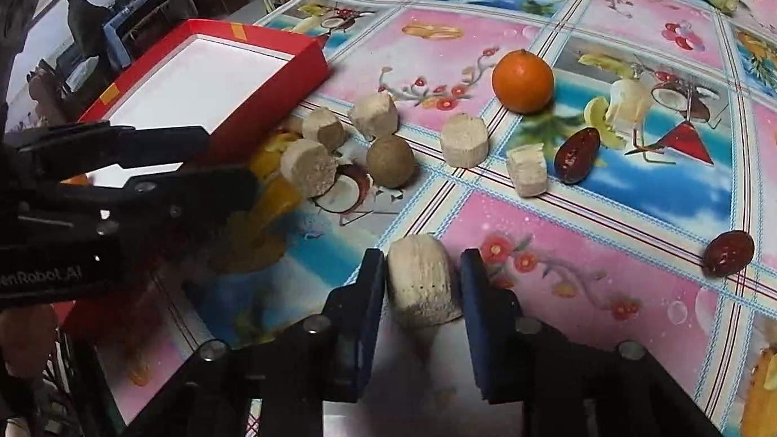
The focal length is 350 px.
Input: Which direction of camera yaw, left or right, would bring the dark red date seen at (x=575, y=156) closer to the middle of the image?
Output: Right
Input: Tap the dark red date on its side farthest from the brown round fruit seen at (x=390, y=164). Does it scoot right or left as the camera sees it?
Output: Left
